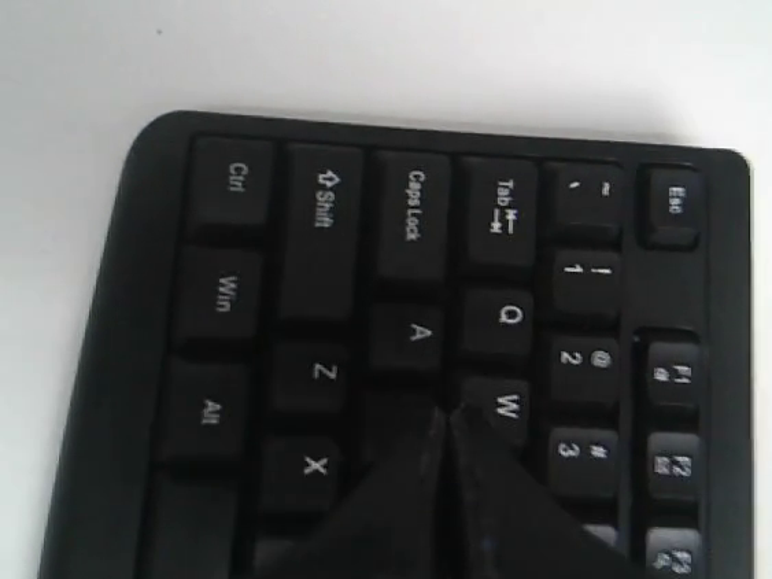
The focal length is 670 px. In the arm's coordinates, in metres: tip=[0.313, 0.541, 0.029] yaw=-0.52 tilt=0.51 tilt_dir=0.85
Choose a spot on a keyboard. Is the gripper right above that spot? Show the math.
Keyboard: pixel (311, 284)
Spot straight below the gripper: (434, 479)
Offset right in the image: about -0.027 m
Offset up in the image: about 0.040 m
Image right, in the arm's axes = (cos(yaw), sin(yaw)) = (cos(-0.52), sin(-0.52)) = (0.868, -0.497)
Image up, in the arm's axes = (-sin(yaw), cos(yaw)) = (0.497, 0.868)
Move = offset right * image right + offset up * image up = -0.027 * (0.868, -0.497) + 0.040 * (0.497, 0.868) = (-0.004, 0.048) m
New position = tip + move = (0.313, 0.541) + (-0.004, 0.048) = (0.309, 0.589) m
Distance to move = sqrt((-0.004)^2 + 0.048^2) = 0.048 m
Lined up (within 0.02 m)? 0.048 >= 0.02, so no
